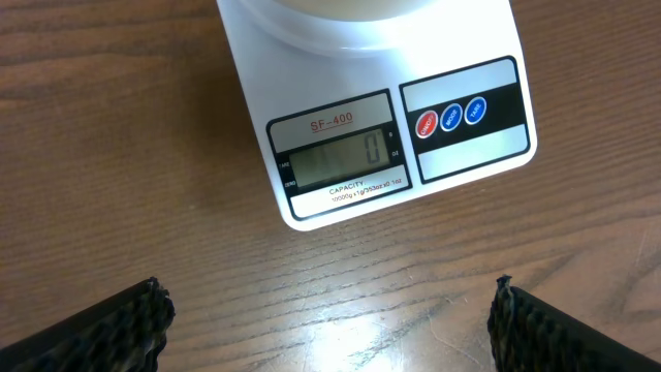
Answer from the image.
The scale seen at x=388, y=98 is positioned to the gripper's right.
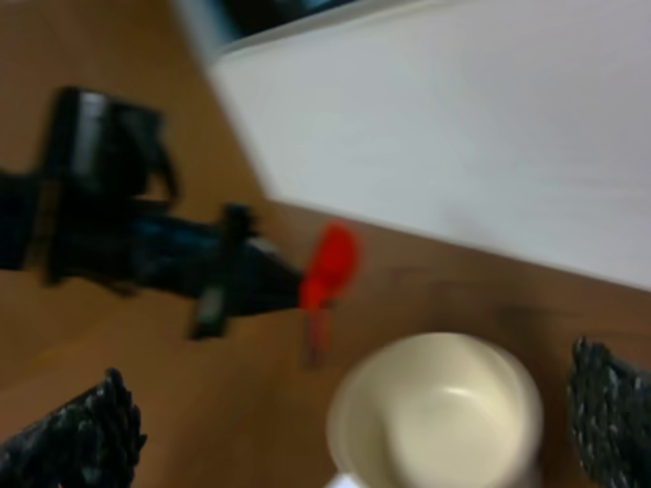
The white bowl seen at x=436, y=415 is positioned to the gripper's right.
